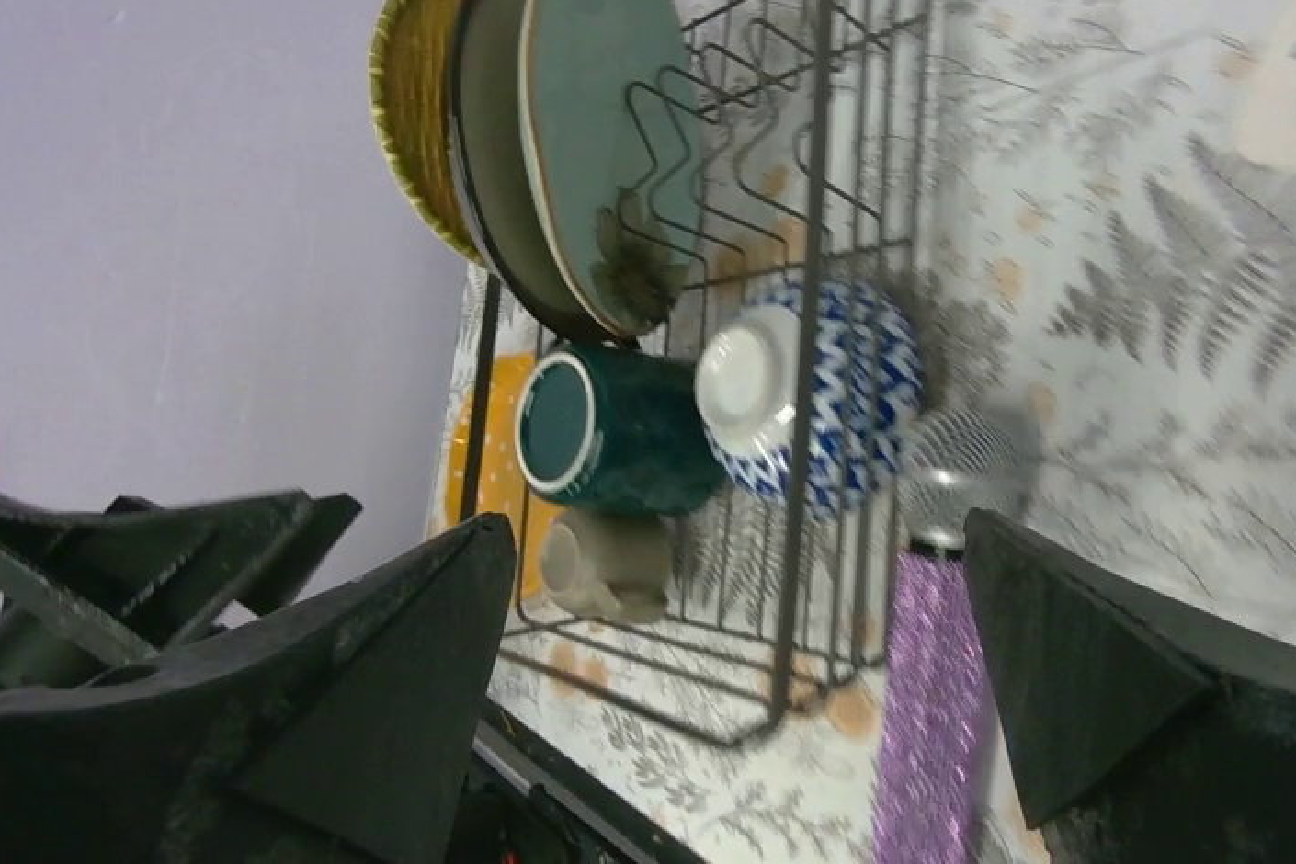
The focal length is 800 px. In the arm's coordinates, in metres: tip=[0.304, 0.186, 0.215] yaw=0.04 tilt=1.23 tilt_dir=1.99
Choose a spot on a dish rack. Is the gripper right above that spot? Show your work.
Dish rack: at (730, 671)
Spot straight below the gripper: (1153, 553)
Gap right in the picture ≈ -0.228 m
Gap up in the picture ≈ -0.057 m
Picture right, in the arm's axes = (cos(yaw), sin(yaw)) = (cos(0.04), sin(0.04)) = (0.999, 0.040)
Picture up, in the arm's axes = (-sin(yaw), cos(yaw)) = (-0.040, 0.999)
Move = gap right × picture right + gap up × picture up = -0.228 × (0.999, 0.040) + (-0.057) × (-0.040, 0.999) = (-0.225, -0.066) m
Goal = tip + move = (0.304, 0.186) + (-0.225, -0.066) = (0.079, 0.120) m
Length of the move = √((-0.225)² + (-0.066)²) = 0.234 m
Lined up (within 0.02 m)? 0.234 ≥ 0.02, so no
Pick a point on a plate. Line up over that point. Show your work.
Plate: at (600, 26)
Spot straight below the gripper: (1153, 553)
Gap right in the picture ≈ -0.181 m
Gap up in the picture ≈ 0.254 m
Picture right, in the arm's axes = (cos(yaw), sin(yaw)) = (cos(0.04), sin(0.04)) = (0.999, 0.040)
Picture up, in the arm's axes = (-sin(yaw), cos(yaw)) = (-0.040, 0.999)
Move = gap right × picture right + gap up × picture up = -0.181 × (0.999, 0.040) + 0.254 × (-0.040, 0.999) = (-0.191, 0.247) m
Goal = tip + move = (0.304, 0.186) + (-0.191, 0.247) = (0.113, 0.433) m
Length of the move = √((-0.191)² + 0.247²) = 0.312 m
Lined up before the move (within 0.02 m)? 0.312 ≥ 0.02, so no
